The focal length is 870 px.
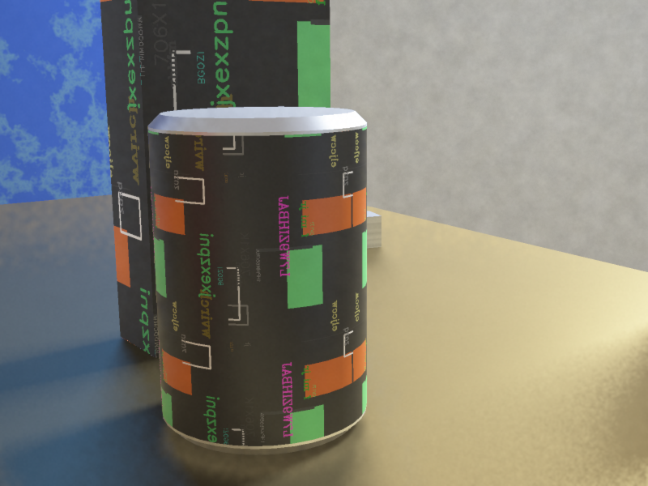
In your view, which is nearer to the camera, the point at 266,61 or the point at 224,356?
the point at 224,356

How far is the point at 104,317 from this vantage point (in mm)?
442

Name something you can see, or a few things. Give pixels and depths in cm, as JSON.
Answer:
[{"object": "can", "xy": [260, 274], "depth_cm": 27.0}]

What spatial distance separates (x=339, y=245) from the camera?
0.918 ft

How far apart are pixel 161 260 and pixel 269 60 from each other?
5.41 inches

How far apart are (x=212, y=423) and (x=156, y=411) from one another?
0.158 feet

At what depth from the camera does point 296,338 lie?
276 mm

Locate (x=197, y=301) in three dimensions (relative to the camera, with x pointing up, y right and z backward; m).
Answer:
(-0.019, -0.040, -0.276)

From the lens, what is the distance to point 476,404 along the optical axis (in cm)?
32.7

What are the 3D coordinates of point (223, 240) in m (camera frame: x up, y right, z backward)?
(0.001, -0.031, -0.269)

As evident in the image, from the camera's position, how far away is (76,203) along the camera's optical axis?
80.1 cm

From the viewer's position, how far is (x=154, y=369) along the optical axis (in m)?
0.367

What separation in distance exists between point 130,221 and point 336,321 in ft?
0.449

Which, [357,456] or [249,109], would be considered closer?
[357,456]

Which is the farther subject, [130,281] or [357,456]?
[130,281]

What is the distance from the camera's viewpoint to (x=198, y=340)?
27.9 cm

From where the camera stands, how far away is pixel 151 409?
1.066 feet

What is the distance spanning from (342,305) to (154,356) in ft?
0.420
